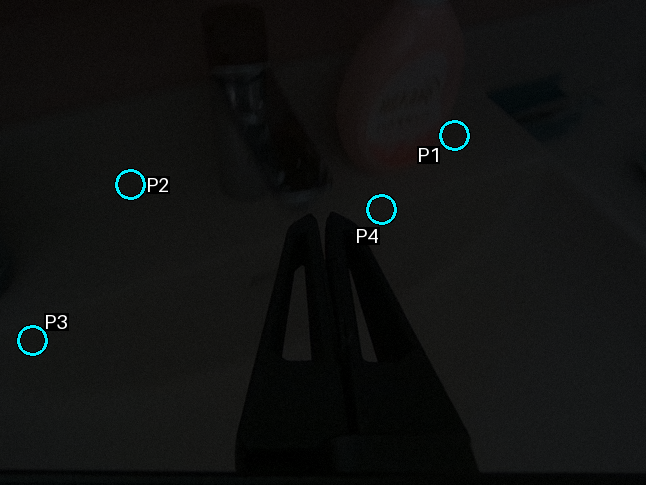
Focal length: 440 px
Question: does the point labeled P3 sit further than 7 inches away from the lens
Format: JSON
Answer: {"result": true}

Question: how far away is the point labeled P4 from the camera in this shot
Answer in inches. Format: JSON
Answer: {"result_in": 15.9}

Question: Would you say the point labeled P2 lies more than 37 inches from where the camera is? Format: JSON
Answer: {"result": false}

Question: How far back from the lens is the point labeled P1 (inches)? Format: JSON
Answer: {"result_in": 18.2}

